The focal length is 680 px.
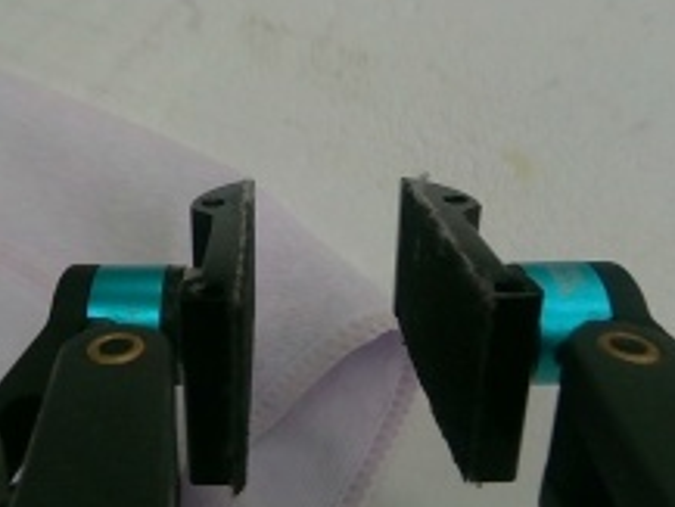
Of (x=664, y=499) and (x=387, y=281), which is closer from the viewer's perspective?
(x=664, y=499)

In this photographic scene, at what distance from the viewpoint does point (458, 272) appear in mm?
82

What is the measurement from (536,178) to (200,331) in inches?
5.25

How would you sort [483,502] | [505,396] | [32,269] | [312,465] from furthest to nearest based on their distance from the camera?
1. [32,269]
2. [483,502]
3. [312,465]
4. [505,396]

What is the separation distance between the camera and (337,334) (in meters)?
0.13

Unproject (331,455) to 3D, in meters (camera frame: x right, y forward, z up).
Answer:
(-0.001, 0.121, -0.035)

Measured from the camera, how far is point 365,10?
0.22 m

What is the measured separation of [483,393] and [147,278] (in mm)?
41

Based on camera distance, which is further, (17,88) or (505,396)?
(17,88)

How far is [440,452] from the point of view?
141 millimetres

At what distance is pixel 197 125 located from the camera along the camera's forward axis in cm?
19.3

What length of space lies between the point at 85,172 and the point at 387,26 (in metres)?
0.10

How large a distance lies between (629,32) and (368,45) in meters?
0.08

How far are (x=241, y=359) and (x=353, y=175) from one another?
115mm

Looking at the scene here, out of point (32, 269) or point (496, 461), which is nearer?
point (496, 461)

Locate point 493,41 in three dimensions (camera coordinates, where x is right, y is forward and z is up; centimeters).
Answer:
(4.7, 21.1, 6.5)

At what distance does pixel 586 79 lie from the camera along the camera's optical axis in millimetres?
204

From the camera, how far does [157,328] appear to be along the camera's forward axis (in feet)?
0.25

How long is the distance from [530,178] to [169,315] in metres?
0.13

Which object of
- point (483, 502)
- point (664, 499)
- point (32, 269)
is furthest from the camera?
point (32, 269)

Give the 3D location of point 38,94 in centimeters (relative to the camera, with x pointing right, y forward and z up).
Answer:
(-9.2, 19.7, 4.9)

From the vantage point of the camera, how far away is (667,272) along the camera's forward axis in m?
0.17

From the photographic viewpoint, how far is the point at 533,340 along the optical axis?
0.248ft
